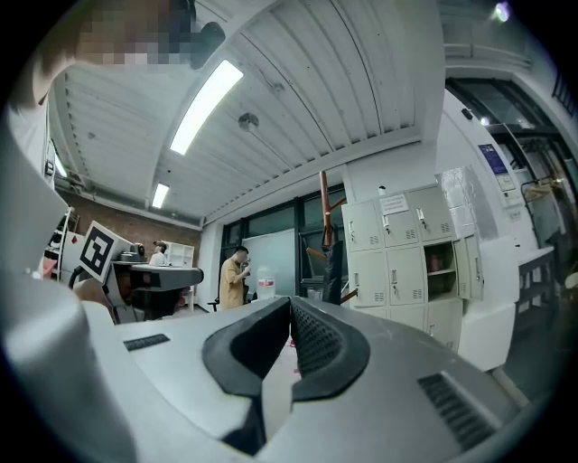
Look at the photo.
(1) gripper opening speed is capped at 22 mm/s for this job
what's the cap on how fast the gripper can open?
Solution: it's capped at 22 mm/s.
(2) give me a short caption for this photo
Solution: a fisheye view past dark gripper jaws into a workshop-like room with lockers and a few people.
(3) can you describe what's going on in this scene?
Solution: a gripper with dark, textured fingers points out into an indoor room with a white ribbed ceiling and bright strip lights. a person in a tan top stands near the windows, and pale lockers line the right side, one of them open. on the left there's a black and white square marker, and someone with a blurred face is close to the camera at the top.
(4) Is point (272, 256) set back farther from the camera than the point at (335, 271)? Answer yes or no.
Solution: yes
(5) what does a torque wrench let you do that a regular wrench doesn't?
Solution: it lets you tighten a bolt to a specific torque so you don't over- or under-tighten it.
